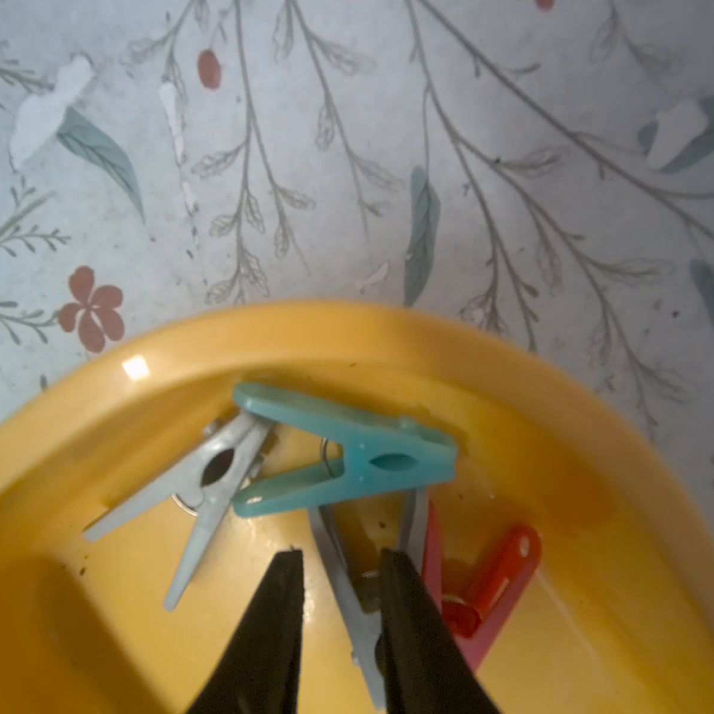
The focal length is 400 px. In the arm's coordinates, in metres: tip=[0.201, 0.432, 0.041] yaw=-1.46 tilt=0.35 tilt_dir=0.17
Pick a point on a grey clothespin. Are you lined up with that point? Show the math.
Grey clothespin: pixel (357, 619)
Spot straight below the gripper: (342, 562)
Gap right in the picture ≈ 0.004 m
Gap up in the picture ≈ -0.013 m
Picture right, in the arm's axes = (cos(yaw), sin(yaw)) = (cos(-1.46), sin(-1.46)) = (0.111, -0.994)
Picture up, in the arm's axes = (-sin(yaw), cos(yaw)) = (0.994, 0.111)
Move = gap right × picture right + gap up × picture up = 0.004 × (0.111, -0.994) + (-0.013) × (0.994, 0.111) = (-0.012, -0.005) m
Target = tip + move = (0.201, 0.432) + (-0.012, -0.005) = (0.189, 0.427) m
Distance to move = √((-0.012)² + (-0.005)²) = 0.013 m
Lined up (within 0.02 m)? 0.013 < 0.02, so yes
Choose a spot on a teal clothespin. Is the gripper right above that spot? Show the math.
Teal clothespin: pixel (355, 461)
Spot straight below the gripper: (342, 562)
Gap right in the picture ≈ 0.003 m
Gap up in the picture ≈ 0.025 m
Picture right, in the arm's axes = (cos(yaw), sin(yaw)) = (cos(-1.46), sin(-1.46)) = (0.111, -0.994)
Picture up, in the arm's axes = (-sin(yaw), cos(yaw)) = (0.994, 0.111)
Move = gap right × picture right + gap up × picture up = 0.003 × (0.111, -0.994) + 0.025 × (0.994, 0.111) = (0.025, 0.000) m
Target = tip + move = (0.201, 0.432) + (0.025, 0.000) = (0.226, 0.432) m
Distance to move = √(0.025² + 0.000²) = 0.025 m
Lined up (within 0.02 m)? 0.025 ≥ 0.02, so no
